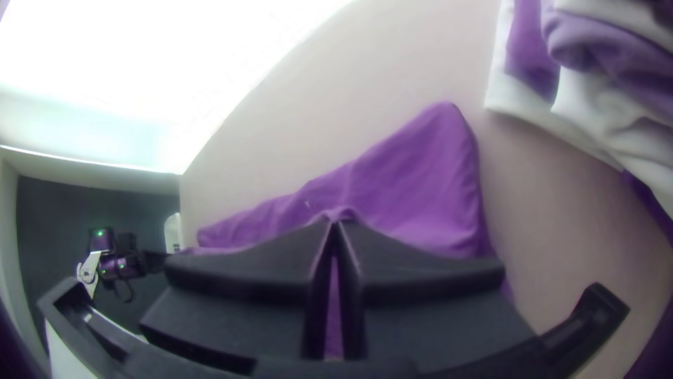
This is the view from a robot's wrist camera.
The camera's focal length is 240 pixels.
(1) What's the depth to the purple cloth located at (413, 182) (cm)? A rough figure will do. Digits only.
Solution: 15
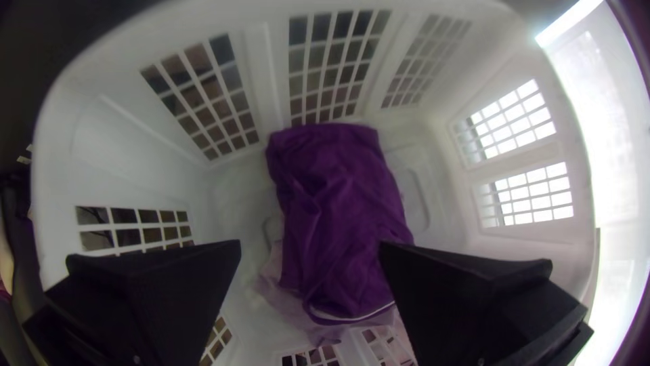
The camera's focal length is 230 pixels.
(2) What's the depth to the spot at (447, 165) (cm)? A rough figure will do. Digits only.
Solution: 33
